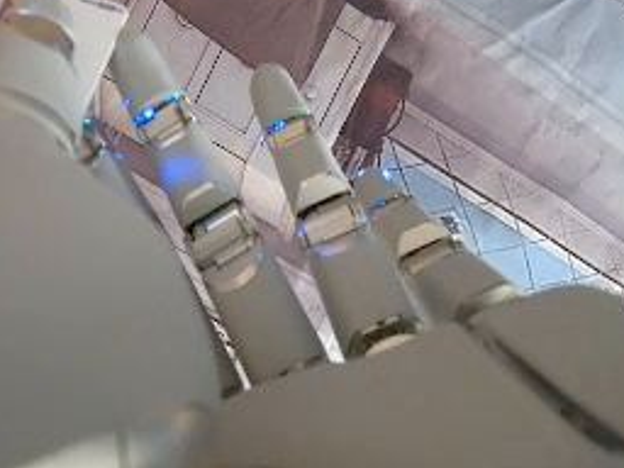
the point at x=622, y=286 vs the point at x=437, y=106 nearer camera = The point at x=437, y=106
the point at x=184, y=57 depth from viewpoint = 46 cm
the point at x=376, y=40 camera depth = 51 cm
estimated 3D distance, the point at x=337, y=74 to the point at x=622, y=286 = 36 cm
